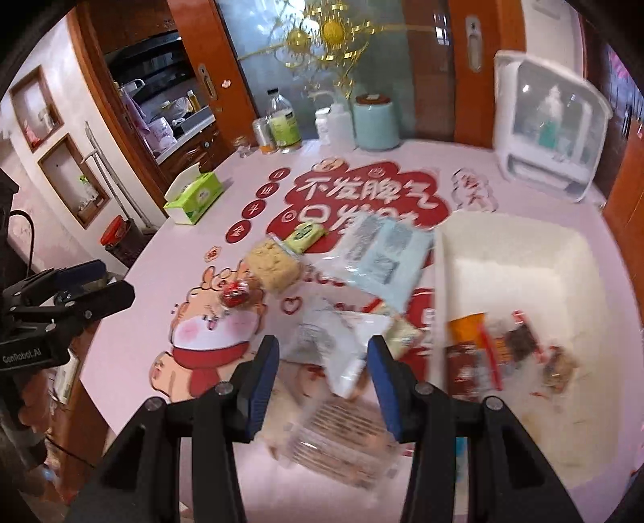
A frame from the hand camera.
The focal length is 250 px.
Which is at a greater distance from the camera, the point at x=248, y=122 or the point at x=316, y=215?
the point at x=248, y=122
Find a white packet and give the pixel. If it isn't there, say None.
x=333, y=342
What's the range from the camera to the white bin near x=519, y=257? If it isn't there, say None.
270 mm
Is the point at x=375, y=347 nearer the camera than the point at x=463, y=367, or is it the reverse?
the point at x=375, y=347
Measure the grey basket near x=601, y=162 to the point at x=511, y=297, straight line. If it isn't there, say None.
None
